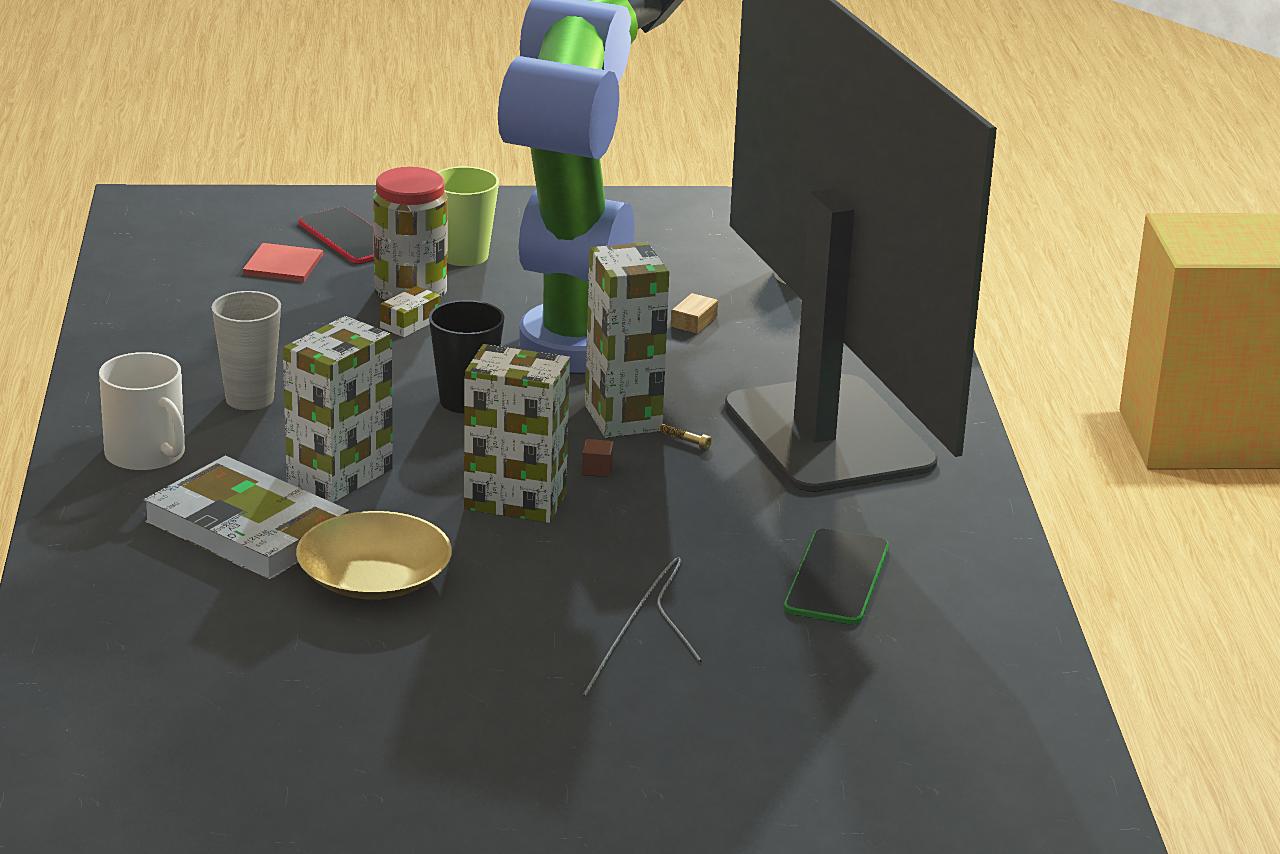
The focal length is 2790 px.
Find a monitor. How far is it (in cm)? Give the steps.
Location: (858, 240)
Opposite edges: (845, 486), (871, 28)
Size in pixels = sqrt((871 - 845)^2 + (486 - 28)^2) = 459 px
Actual size: about 48.3 cm
Depth = focal length * actual size / size in pixels = 2790 * 48.3 / 459 = 293.6 cm
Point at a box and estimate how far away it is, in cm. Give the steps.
Location: (516, 432)
Opposite edges: (513, 516), (518, 349)
Size in pixels = sqrt((518 - 513)^2 + (516 - 349)^2) = 167 px
Actual size: about 17.2 cm
Depth = focal length * actual size / size in pixels = 2790 * 17.2 / 167 = 287.4 cm
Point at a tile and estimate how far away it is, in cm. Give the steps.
Location: (283, 262)
Opposite edges: (251, 258), (314, 265)
Size in pixels = sqrt((314 - 251)^2 + (265 - 258)^2) = 63 px
Actual size: about 7.7 cm
Depth = focal length * actual size / size in pixels = 2790 * 7.7 / 63 = 341.0 cm
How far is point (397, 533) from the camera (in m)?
2.780
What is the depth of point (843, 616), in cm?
269.2
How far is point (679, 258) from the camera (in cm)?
340.0
